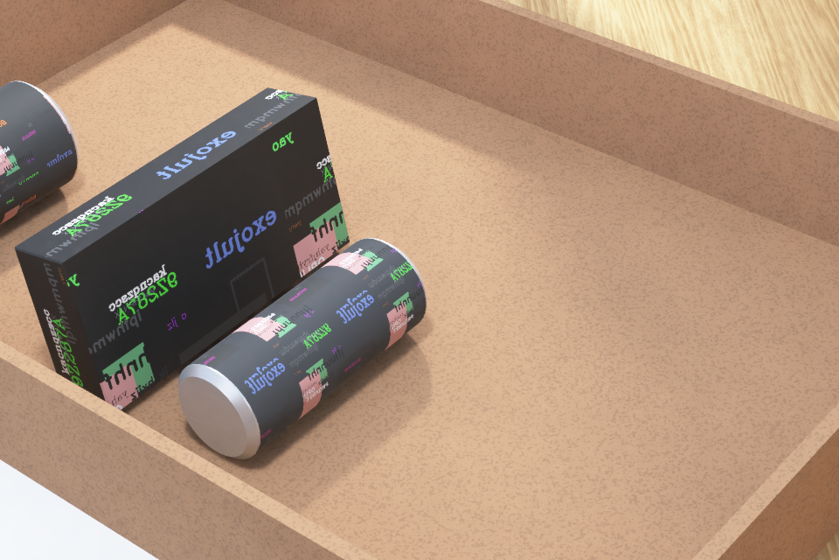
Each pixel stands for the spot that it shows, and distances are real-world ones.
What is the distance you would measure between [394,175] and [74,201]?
18.6 cm

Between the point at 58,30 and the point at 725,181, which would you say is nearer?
the point at 725,181

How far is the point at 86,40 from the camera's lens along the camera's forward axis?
1202 mm

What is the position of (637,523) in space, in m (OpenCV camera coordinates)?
(0.101, 0.112, 0.859)

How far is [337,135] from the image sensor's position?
1.125 meters

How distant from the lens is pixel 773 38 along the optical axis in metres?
1.210

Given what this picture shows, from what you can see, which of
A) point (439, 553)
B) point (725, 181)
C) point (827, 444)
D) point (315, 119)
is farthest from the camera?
point (725, 181)

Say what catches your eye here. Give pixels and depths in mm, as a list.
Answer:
- can (301, 348): 893 mm

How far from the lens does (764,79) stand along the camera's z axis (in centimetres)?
117.0

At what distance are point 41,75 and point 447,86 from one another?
10.17 inches

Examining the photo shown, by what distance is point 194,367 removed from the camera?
2.889 ft

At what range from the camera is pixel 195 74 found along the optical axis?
1.185m

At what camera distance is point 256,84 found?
1.174m

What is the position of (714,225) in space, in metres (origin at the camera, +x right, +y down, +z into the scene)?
(0.165, -0.031, 1.040)

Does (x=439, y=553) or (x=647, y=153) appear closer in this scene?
(x=439, y=553)

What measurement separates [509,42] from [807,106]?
191 millimetres

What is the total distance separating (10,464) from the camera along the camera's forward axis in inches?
35.65

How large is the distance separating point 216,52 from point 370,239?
302mm
